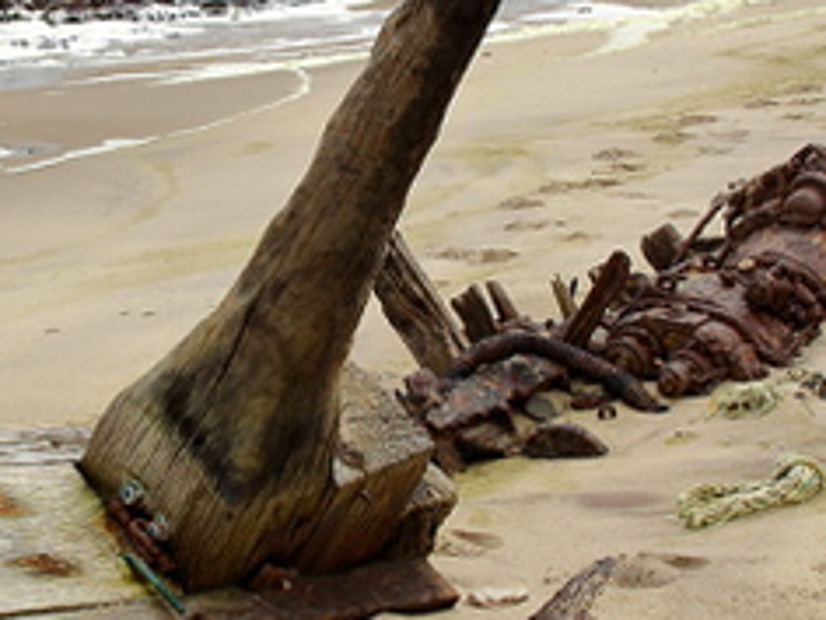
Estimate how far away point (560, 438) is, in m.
4.543
